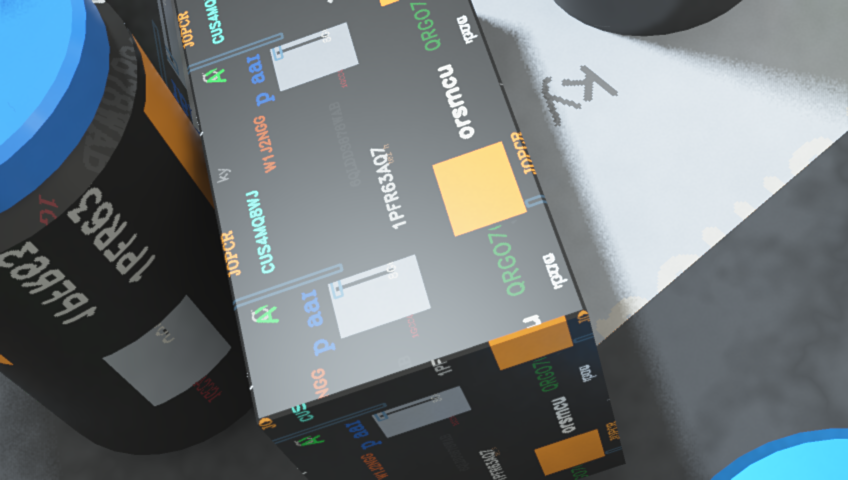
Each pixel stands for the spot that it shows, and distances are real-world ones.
### For the log: distance between the spot at (602, 331) and the spot at (772, 422)? Reply in plain English.
Close to 2 in.

### For this image, determine the depth of the spot at (772, 422). Reply in plain English.
I'd estimate 13 in.

### 25 in: is the spot at (128, 109) farther than that from the camera? Write 1 for yes and 0 for no.
0

### Tell me the distance from the camera to the spot at (726, 222). Reply in plain English.
The camera is 14 in from the spot at (726, 222).

### Checking: how far is the spot at (480, 462) from my camera right now? Reply in plain English.
12 in, roughly.

### Depth of the spot at (288, 242) from the viewer? Reply in plain English.
It's 11 in away.

### Depth estimate for the spot at (602, 331), please. Reply in plain English.
About 13 in.

